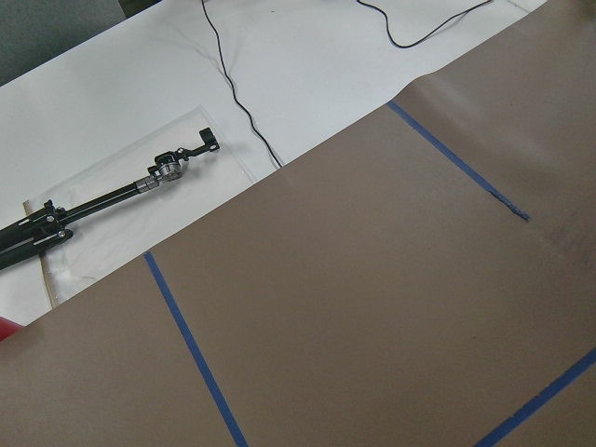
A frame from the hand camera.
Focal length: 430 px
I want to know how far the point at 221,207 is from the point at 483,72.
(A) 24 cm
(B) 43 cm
(B) 43 cm
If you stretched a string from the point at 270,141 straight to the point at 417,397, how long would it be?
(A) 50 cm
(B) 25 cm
(A) 50 cm
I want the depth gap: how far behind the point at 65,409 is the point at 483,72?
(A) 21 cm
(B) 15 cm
(B) 15 cm
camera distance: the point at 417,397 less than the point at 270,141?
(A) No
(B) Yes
(B) Yes
